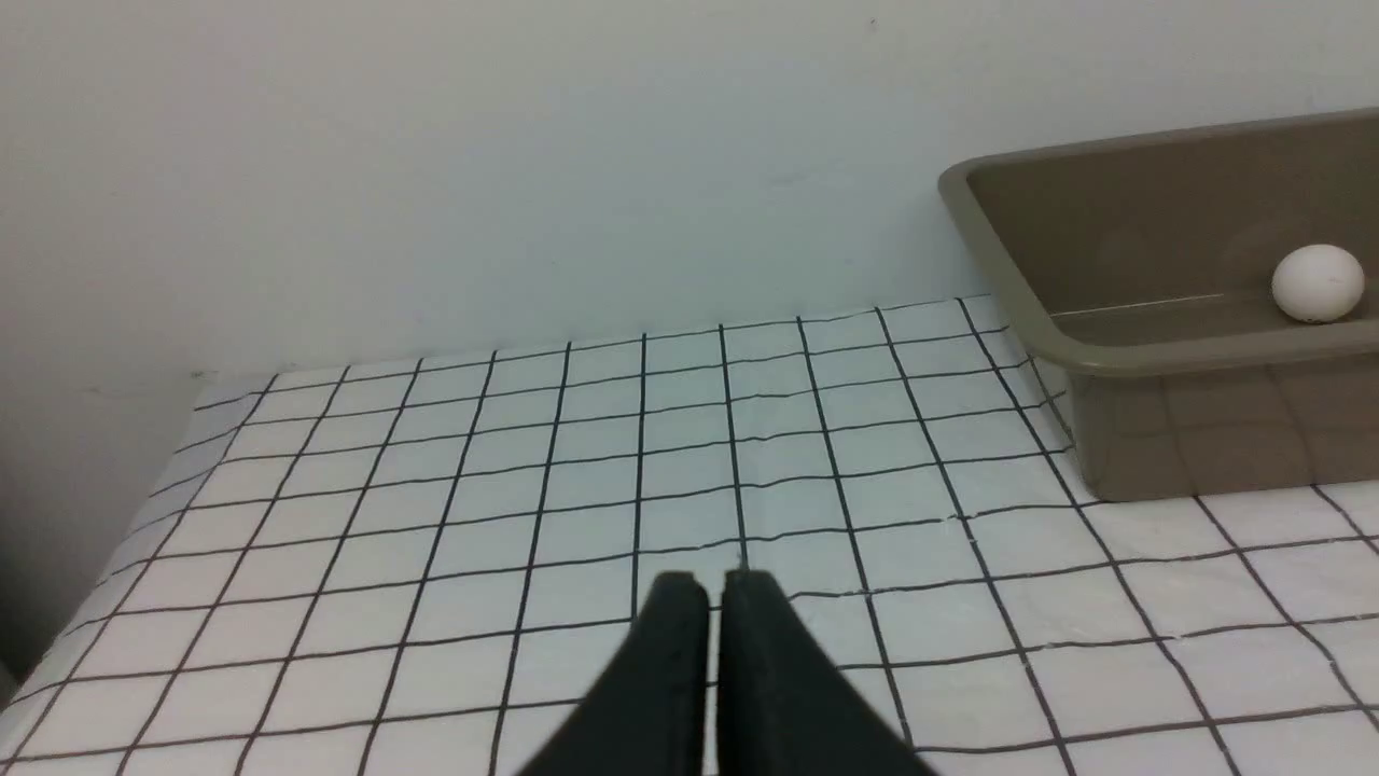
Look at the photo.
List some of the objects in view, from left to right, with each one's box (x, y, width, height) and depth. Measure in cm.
- brown plastic bin: [939, 110, 440, 390]; 54.1 cm
- white ball: [1271, 244, 94, 78]; 49.3 cm

